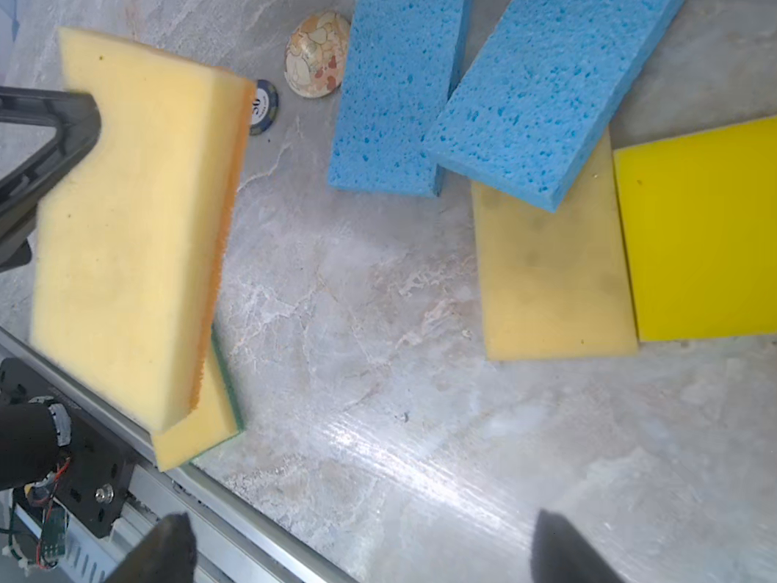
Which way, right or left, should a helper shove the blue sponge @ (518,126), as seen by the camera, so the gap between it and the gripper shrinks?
left
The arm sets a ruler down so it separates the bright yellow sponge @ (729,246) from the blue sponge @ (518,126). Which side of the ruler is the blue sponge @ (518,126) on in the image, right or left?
left
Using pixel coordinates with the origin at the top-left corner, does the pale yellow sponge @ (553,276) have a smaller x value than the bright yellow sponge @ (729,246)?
yes
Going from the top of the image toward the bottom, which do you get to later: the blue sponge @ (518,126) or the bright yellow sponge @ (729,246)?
the bright yellow sponge
